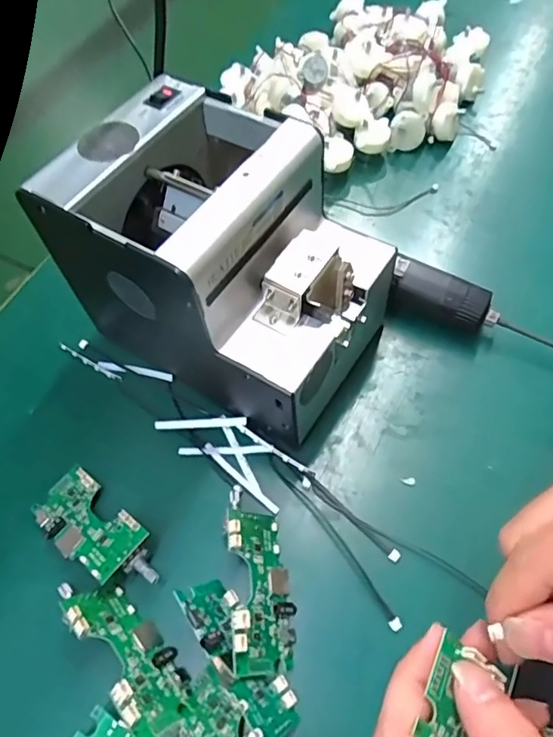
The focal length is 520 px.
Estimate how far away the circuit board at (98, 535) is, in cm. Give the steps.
Opposite edges: (53, 485), (155, 583)
Actual size ≈ 8.7 cm
Apparent size = √((155 - 53)² + (583 - 485)²) = 141 px
Distance from the camera = focal length · actual size / apparent size = 520 · 8.7 / 141 = 32.1 cm
